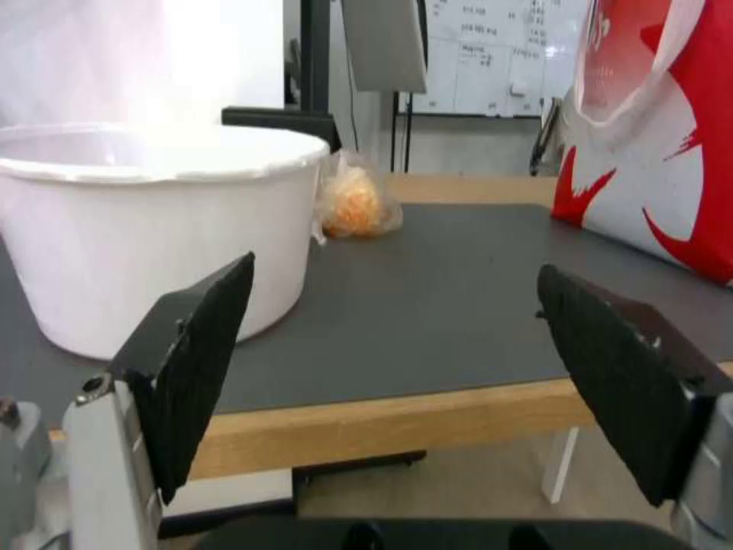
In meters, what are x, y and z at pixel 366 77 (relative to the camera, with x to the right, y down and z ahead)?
(0.002, -0.824, 2.034)

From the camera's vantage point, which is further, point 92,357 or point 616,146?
point 616,146

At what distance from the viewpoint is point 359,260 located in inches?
15.88

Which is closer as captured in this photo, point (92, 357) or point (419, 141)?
point (92, 357)

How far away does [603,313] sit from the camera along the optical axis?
0.319 feet

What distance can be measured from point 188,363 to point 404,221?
0.453 meters

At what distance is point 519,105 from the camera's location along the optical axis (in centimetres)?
311.6

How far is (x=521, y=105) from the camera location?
311.9cm

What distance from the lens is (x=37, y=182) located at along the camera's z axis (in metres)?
0.187

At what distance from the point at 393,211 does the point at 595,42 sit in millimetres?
277

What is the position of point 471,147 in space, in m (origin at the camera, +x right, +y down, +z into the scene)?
(0.935, -0.861, 3.280)

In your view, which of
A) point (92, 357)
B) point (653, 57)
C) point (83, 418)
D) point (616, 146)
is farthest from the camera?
point (616, 146)

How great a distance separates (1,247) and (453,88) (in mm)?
3014

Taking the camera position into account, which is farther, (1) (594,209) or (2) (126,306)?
(1) (594,209)

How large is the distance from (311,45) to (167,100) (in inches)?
13.40

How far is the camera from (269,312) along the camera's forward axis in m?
0.281

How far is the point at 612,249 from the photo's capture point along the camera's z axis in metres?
0.481

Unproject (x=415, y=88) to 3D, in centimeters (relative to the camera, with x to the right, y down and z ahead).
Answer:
(25.0, -71.2, 185.8)

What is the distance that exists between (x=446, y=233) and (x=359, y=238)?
0.398 feet

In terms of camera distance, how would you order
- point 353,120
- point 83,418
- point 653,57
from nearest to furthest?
point 83,418 → point 653,57 → point 353,120

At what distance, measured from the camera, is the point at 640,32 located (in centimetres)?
38.5

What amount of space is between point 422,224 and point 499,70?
294.1 centimetres

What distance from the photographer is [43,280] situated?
0.716ft
